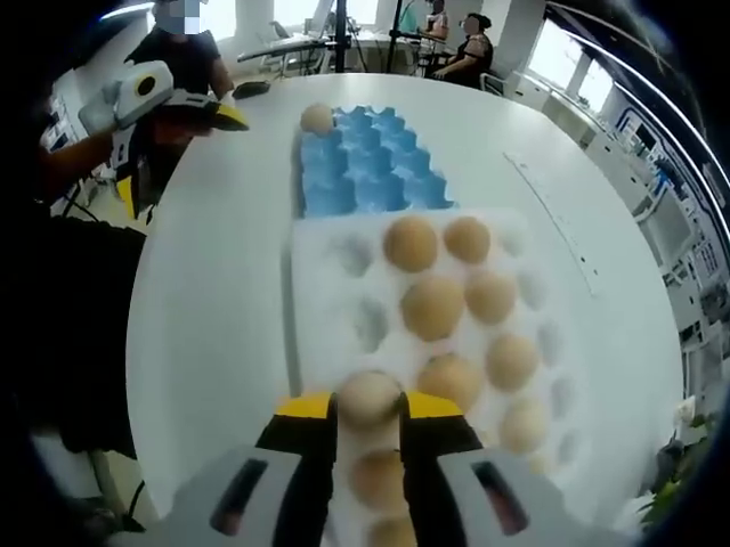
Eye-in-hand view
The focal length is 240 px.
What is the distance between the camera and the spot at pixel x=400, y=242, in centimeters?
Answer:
17.2 centimetres
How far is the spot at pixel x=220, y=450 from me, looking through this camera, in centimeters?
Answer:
12.7 centimetres
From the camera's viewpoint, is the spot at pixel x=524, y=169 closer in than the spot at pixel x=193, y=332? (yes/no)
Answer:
no
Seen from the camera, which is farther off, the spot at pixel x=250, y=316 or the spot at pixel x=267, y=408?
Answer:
the spot at pixel x=250, y=316
